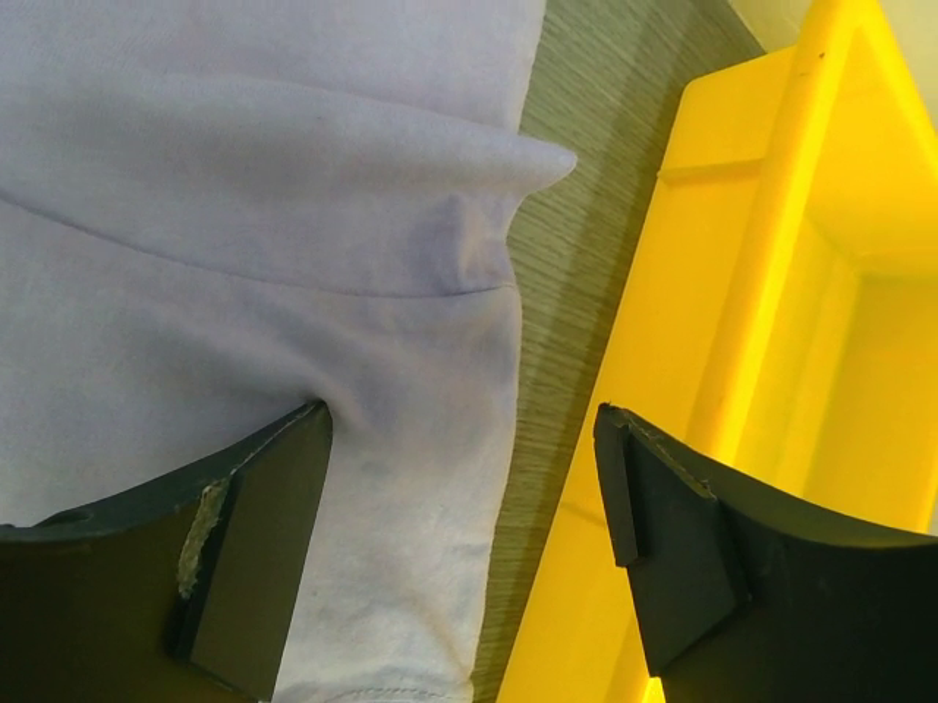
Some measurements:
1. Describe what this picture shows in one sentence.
A wrist camera view shows two dark gripper fingers over a pale greyish cloth on a wood-grain surface, with a yellow plastic tray to the right.
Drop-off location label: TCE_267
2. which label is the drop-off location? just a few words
TCE_267
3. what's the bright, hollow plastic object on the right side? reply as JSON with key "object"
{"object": "yellow plastic tray"}
4. The yellow tray at (735, 295) sideways from the fingers: how far? A rough figure will do.
8 cm right
5. How far does the hand have to reach forward to get level with the yellow tray at (735, 295)? A rough figure will do.
4 cm
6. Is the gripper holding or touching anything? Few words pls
Possibly touching the cloth; no clear grip
